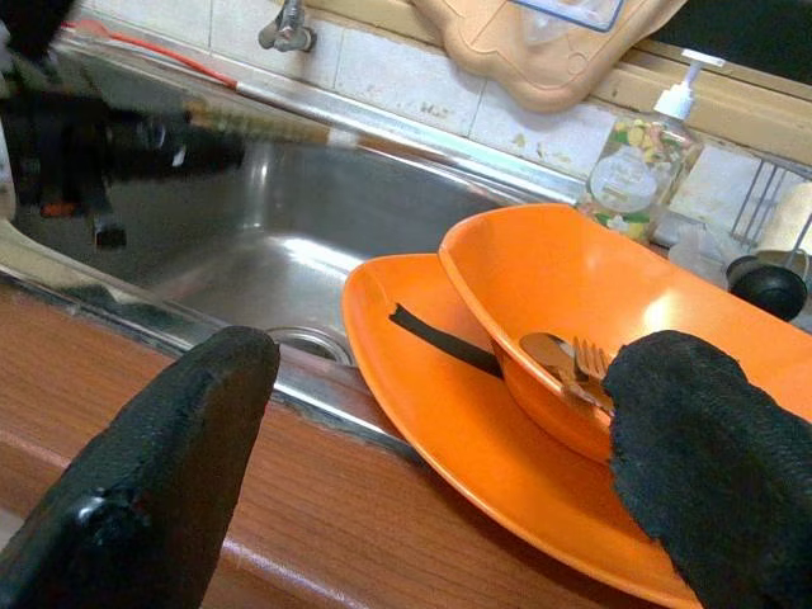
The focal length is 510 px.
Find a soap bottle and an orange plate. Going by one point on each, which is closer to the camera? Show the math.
Soap bottle: pixel (650, 152), depth ≈ 45.0 cm
Orange plate: pixel (454, 411), depth ≈ 21.7 cm
Comparison: 21.7 < 45.0
Answer: orange plate
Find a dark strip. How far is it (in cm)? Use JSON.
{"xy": [452, 345], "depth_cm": 26.0}
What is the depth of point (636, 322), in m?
0.296
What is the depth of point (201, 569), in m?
0.070
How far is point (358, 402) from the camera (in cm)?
22.3
